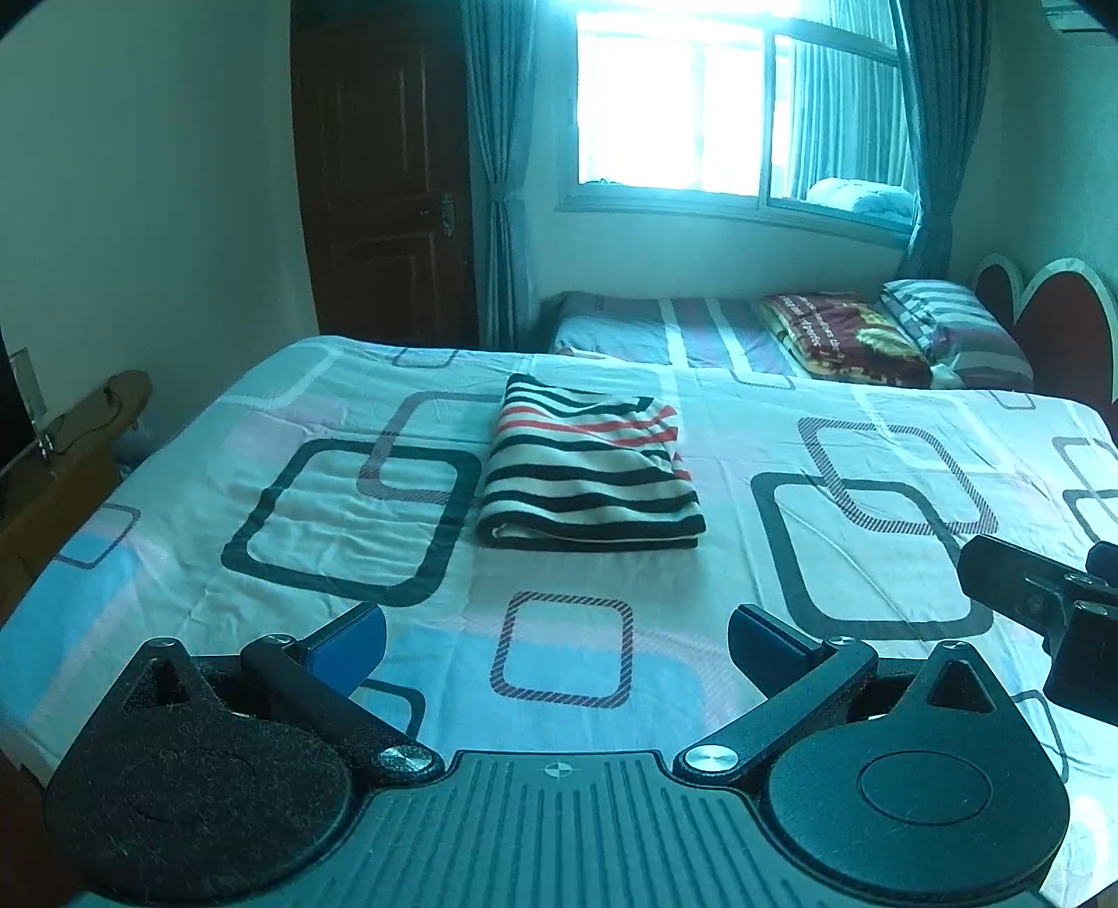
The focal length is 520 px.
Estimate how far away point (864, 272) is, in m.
1.965
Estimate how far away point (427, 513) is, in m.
0.508
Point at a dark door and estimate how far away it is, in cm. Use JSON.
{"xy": [391, 174], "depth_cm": 187.1}
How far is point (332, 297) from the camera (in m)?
2.220
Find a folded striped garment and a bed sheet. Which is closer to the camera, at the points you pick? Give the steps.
Folded striped garment: at (590, 468), depth ≈ 52.6 cm
Bed sheet: at (209, 434), depth ≈ 58.3 cm
Comparison: 52.6 < 58.3
Answer: folded striped garment
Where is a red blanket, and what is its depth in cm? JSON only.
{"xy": [838, 335], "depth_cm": 152.6}
